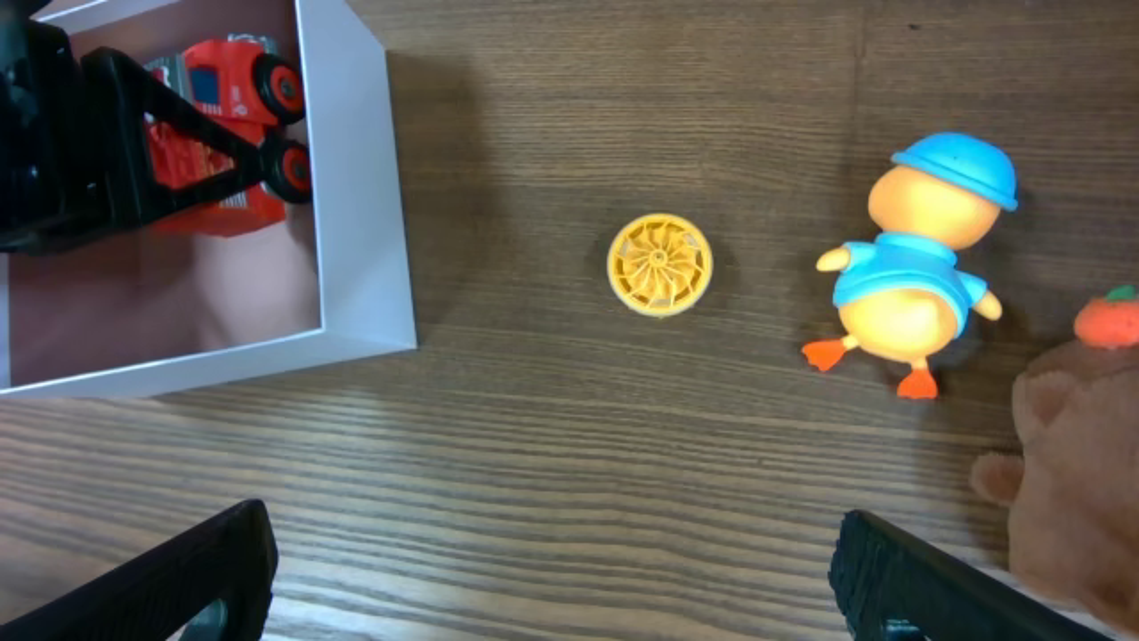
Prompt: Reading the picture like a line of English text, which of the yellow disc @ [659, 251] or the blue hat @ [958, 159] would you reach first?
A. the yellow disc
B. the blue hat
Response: A

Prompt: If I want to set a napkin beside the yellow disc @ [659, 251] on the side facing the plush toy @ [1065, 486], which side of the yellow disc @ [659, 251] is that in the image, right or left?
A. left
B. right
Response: B

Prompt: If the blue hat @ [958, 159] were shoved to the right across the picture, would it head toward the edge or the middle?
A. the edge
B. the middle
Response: A

